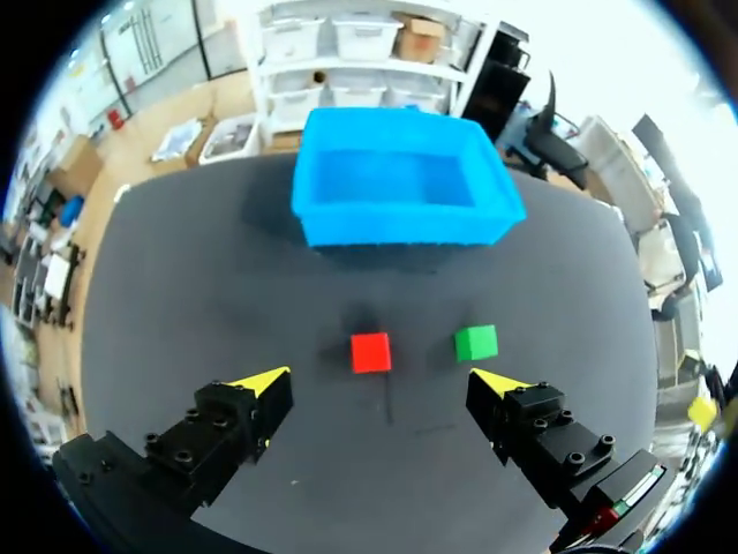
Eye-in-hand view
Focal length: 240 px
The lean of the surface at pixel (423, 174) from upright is 88°.
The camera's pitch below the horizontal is 68°.
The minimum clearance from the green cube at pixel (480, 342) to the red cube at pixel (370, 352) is 7.2cm.
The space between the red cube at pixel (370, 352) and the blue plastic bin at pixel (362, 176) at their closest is 9.2cm.
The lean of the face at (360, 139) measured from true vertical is 5°.
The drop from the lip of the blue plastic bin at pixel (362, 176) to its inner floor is 6.8cm.
